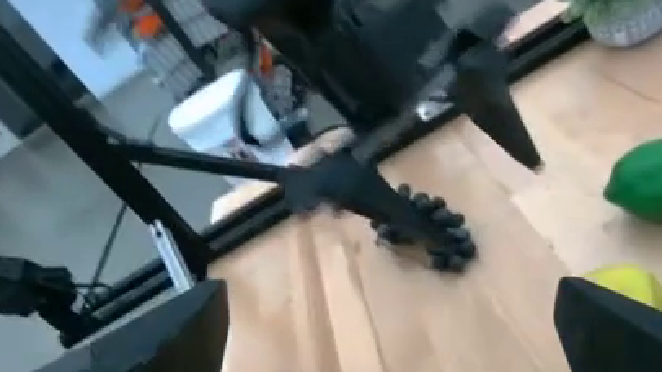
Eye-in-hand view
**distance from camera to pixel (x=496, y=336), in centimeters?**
~44.7 cm

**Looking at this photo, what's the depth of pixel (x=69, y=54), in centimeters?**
~541.9 cm

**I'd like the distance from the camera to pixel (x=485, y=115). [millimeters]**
~336 mm

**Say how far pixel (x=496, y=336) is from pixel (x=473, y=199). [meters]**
~0.189 m

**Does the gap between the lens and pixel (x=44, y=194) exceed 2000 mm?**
Yes

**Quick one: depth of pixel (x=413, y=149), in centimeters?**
~74.5 cm

